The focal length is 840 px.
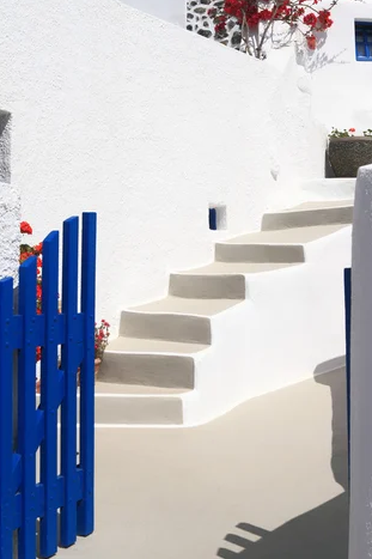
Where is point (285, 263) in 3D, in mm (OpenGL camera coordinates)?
(903, 141, -7585)

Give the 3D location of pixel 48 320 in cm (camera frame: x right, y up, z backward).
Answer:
(-58, -17, -358)

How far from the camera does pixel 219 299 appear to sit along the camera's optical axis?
23.5 feet

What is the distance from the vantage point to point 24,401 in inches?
136

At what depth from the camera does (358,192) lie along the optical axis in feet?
7.96

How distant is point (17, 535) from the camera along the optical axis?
3566 millimetres

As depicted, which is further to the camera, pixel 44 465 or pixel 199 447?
pixel 199 447

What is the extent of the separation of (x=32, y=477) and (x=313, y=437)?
2587mm

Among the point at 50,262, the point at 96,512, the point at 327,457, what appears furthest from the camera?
the point at 327,457

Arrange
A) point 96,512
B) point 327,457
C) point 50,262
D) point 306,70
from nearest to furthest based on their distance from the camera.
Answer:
point 50,262
point 96,512
point 327,457
point 306,70

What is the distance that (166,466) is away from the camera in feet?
16.6

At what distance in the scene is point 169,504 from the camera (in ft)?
14.6

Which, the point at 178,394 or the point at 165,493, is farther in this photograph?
the point at 178,394

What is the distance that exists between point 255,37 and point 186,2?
139cm

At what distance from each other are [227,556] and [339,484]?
46.4 inches

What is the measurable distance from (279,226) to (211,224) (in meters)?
0.81

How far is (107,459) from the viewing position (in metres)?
5.20

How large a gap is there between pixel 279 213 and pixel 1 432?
20.1 feet

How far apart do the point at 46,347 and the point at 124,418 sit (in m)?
2.46

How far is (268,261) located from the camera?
780cm

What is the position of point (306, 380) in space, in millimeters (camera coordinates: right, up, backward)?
(1052, -874, -7296)

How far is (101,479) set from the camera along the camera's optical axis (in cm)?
483
